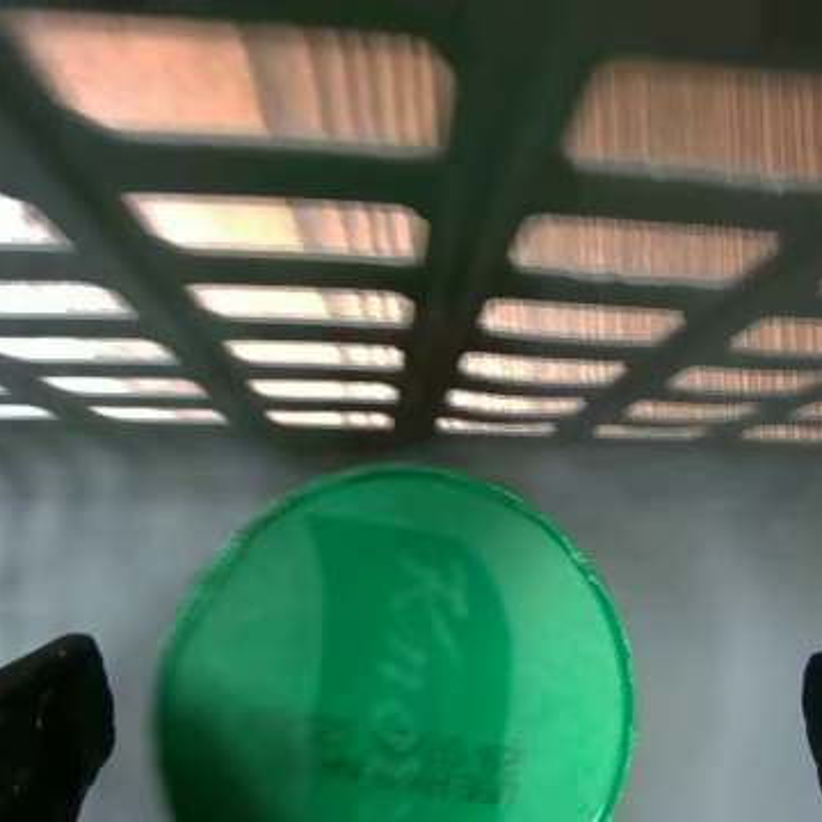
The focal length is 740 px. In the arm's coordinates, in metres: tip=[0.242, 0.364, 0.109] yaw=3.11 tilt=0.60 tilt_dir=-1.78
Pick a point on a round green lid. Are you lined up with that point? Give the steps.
Round green lid: pixel (396, 651)
Spot straight below the gripper: (454, 656)
Offset right in the image ≈ -0.008 m
Offset up in the image ≈ 0.001 m
Image right, in the arm's axes = (cos(yaw), sin(yaw)) = (cos(3.11), sin(3.11)) = (-1.000, 0.032)
Image up, in the arm's axes = (-sin(yaw), cos(yaw)) = (-0.032, -1.000)
Move = offset right * image right + offset up * image up = -0.008 * (-1.000, 0.032) + 0.001 * (-0.032, -1.000) = (0.008, -0.001) m
New position = tip + move = (0.242, 0.364) + (0.008, -0.001) = (0.250, 0.363) m
Distance to move = sqrt(0.008^2 + (-0.001)^2) = 0.008 m
Lined up (within 0.02 m)? 0.008 < 0.02, so yes
